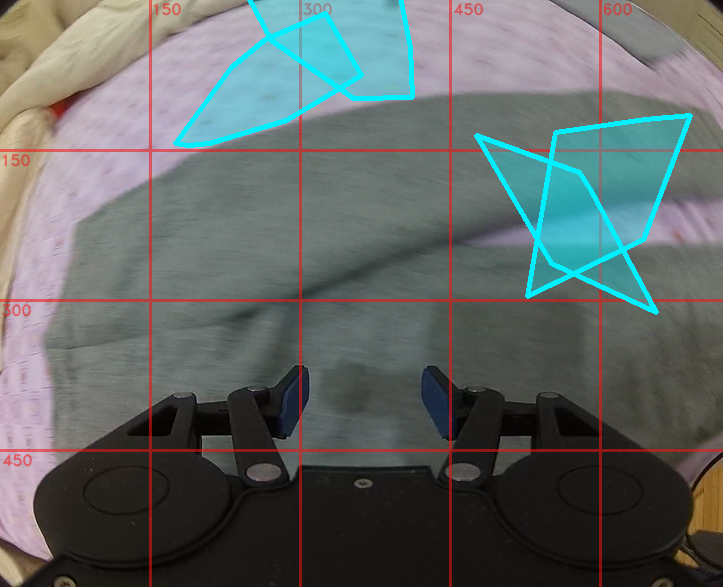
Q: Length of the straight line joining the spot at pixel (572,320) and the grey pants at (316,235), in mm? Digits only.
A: 166
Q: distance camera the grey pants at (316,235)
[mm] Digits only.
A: 198
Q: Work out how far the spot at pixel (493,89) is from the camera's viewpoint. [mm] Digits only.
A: 251
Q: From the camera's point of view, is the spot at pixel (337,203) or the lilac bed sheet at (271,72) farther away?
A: lilac bed sheet at (271,72)
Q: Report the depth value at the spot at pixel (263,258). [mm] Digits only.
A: 197
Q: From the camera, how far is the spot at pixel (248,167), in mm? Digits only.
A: 241
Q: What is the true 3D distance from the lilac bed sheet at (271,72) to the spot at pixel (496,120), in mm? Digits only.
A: 252
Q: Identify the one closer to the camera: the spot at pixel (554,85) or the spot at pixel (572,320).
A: spot at pixel (572,320)
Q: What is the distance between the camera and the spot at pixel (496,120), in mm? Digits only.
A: 222
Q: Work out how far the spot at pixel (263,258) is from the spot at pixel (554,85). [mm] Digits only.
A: 321
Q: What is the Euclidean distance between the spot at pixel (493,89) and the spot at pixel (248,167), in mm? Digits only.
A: 230
